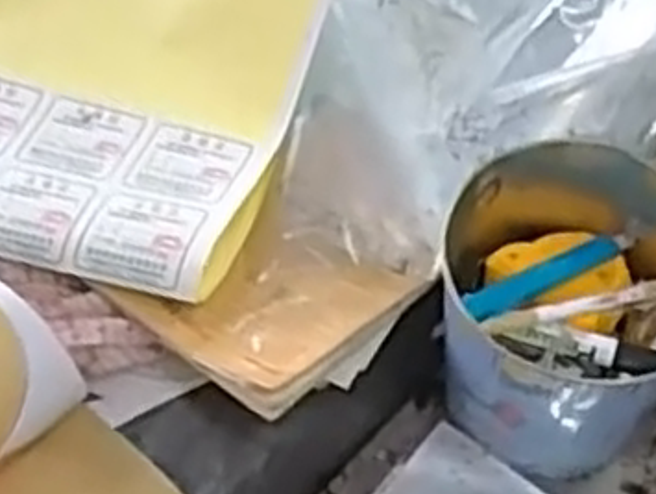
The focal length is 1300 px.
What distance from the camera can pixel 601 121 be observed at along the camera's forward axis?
719 millimetres

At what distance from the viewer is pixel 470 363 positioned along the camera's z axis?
679mm

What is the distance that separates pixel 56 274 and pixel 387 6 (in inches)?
11.72

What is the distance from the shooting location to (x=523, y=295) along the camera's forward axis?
702mm

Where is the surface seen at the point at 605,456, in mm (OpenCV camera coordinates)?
(157, 118, 724)

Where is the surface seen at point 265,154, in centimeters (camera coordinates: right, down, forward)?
(-3.5, -5.2, 73.5)

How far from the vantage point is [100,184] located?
28.18 inches

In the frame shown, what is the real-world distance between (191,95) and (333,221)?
120mm

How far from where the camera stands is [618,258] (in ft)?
2.402

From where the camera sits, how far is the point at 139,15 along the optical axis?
0.792 metres

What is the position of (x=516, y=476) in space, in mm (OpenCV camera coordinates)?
(106, 128, 719)

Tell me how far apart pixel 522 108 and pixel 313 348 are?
168 mm

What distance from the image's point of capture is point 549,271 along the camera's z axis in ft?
2.370

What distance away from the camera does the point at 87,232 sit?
69.3 centimetres

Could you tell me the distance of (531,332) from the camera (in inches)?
27.10
